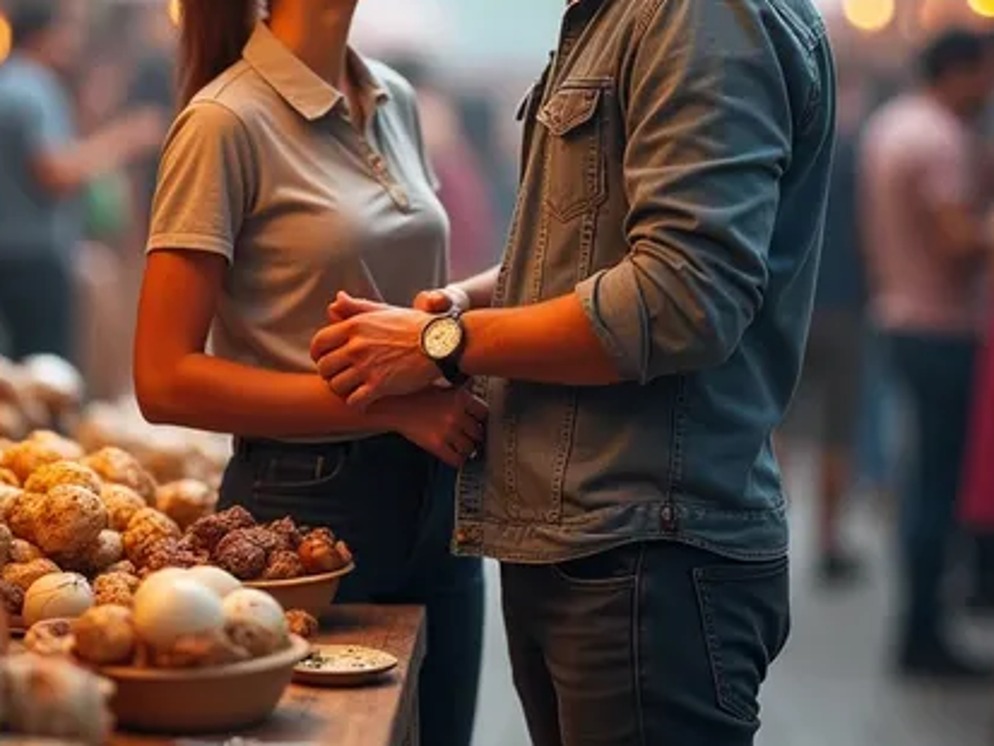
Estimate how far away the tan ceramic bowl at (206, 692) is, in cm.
295.1
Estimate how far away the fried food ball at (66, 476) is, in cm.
369.9
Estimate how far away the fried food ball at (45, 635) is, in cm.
312.3
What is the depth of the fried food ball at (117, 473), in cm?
424.2
